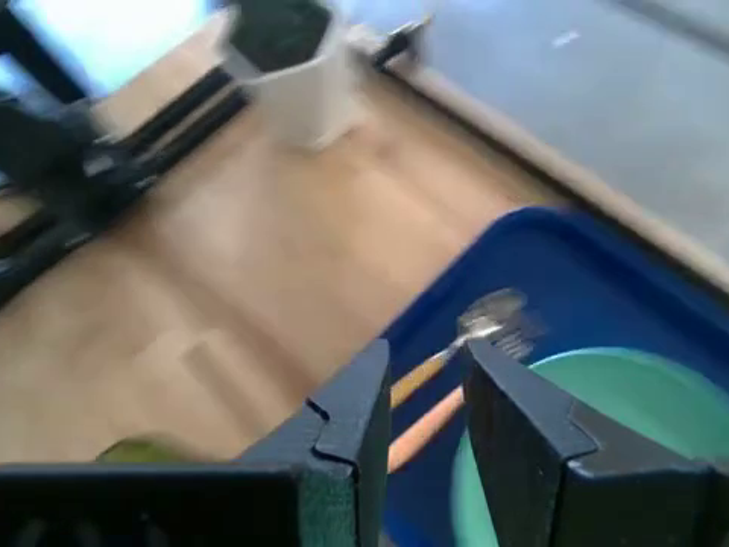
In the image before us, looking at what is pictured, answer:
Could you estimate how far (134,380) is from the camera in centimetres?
54.4

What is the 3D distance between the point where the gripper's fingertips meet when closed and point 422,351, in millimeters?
394

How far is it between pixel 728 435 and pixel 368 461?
0.451 metres

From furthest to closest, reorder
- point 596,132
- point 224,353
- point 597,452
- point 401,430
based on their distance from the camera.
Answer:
point 596,132
point 224,353
point 401,430
point 597,452

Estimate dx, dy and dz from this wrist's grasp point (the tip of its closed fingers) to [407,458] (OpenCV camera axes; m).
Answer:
(0.025, 0.150, 0.341)

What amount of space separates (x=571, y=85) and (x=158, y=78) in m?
1.413

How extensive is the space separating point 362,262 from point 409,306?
0.084 metres

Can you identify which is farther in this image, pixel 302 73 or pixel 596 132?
pixel 596 132

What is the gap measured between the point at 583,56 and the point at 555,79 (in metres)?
0.146

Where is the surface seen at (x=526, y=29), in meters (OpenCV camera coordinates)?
(0.597, -0.898, 1.787)

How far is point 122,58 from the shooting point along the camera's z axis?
76.0 cm

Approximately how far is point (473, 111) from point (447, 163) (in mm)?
75

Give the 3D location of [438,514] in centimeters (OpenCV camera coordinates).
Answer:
(6.6, 21.4, 43.4)

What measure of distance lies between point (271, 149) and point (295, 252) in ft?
0.515

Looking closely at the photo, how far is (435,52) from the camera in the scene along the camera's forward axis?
1.820 metres

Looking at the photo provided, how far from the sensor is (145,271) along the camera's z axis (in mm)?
599

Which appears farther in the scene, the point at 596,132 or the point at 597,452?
the point at 596,132

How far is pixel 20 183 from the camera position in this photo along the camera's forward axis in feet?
1.685

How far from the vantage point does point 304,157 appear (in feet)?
2.051

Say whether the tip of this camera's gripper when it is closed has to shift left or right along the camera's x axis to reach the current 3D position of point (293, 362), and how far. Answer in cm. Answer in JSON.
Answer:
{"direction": "left", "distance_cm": 8.8}

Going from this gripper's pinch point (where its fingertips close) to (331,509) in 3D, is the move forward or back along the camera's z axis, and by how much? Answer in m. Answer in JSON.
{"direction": "back", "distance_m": 0.066}

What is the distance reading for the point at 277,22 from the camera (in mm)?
487

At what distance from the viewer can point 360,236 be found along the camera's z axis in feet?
1.852

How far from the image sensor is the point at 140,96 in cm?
71.6

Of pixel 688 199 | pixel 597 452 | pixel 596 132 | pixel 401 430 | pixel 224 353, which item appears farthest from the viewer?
pixel 596 132

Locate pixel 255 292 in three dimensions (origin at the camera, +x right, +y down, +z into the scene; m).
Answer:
(-0.121, 0.021, 0.561)

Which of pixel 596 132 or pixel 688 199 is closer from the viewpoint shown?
pixel 688 199
